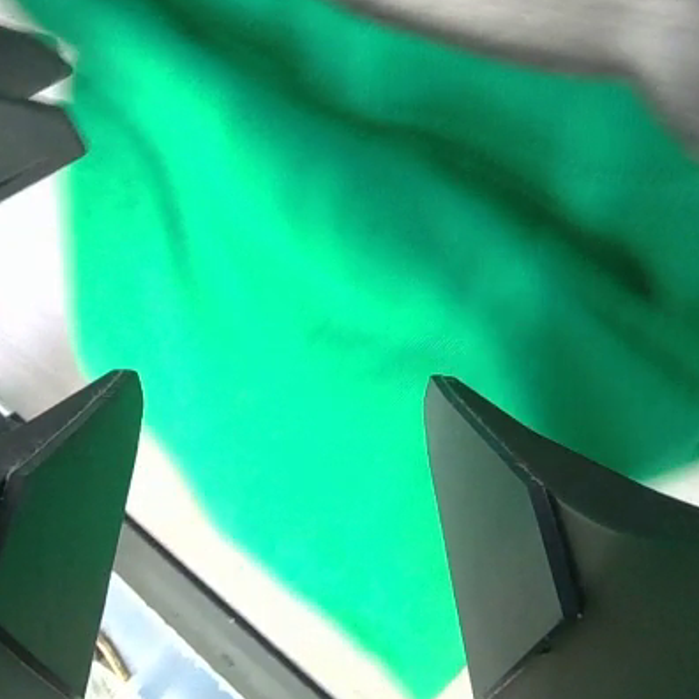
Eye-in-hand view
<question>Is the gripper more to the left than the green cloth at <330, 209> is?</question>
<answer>yes</answer>
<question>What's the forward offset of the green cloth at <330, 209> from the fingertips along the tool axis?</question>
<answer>around 5.1 centimetres</answer>
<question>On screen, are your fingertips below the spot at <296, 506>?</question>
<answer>no</answer>
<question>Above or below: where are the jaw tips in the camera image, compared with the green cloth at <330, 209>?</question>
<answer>below</answer>
